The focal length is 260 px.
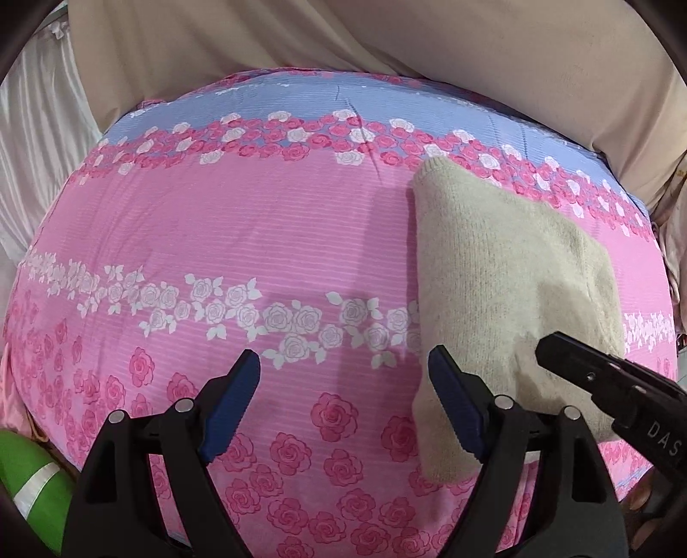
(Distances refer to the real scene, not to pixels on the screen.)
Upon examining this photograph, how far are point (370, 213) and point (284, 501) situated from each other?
31.1 centimetres

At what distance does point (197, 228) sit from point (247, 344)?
6.30 inches

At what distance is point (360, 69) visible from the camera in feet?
1.606

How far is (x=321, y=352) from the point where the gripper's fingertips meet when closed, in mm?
106

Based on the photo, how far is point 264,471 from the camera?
176 mm

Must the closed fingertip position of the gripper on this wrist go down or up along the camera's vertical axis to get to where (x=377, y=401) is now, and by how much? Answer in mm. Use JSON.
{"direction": "down", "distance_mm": 73}

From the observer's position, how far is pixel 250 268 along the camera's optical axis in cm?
26.1

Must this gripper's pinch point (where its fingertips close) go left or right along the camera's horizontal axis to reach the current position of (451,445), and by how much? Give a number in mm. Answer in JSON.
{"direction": "right", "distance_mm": 67}

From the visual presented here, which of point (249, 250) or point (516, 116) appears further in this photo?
point (516, 116)

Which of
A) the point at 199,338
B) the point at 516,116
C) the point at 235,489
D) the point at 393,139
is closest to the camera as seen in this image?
the point at 235,489

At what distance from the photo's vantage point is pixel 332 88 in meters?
0.422

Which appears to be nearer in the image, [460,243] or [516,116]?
[460,243]

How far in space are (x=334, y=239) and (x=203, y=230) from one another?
0.159 meters

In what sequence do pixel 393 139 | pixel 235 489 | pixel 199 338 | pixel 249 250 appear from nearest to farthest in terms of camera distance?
1. pixel 235 489
2. pixel 199 338
3. pixel 249 250
4. pixel 393 139

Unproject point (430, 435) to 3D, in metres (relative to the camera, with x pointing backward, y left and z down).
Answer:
(-0.145, -0.056, 0.104)

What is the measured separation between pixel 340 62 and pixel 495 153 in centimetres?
41.8

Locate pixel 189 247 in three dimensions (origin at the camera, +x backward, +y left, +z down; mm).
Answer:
(-269, 182, -36)

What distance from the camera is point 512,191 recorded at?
0.327 metres

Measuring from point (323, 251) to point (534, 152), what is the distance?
46.1 centimetres

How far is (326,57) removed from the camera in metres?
0.461

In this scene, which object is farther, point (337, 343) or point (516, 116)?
point (516, 116)

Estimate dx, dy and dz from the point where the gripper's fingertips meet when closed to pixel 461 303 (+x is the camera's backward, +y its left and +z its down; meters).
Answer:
(-0.047, -0.085, -0.017)

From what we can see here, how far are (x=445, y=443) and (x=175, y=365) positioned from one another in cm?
24.2

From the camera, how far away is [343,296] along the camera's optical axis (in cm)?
25.2

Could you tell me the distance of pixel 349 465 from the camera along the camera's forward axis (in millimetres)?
186

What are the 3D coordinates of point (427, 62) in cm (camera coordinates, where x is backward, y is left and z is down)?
(-41.5, -18.1, -47.6)

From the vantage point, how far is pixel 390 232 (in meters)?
0.285
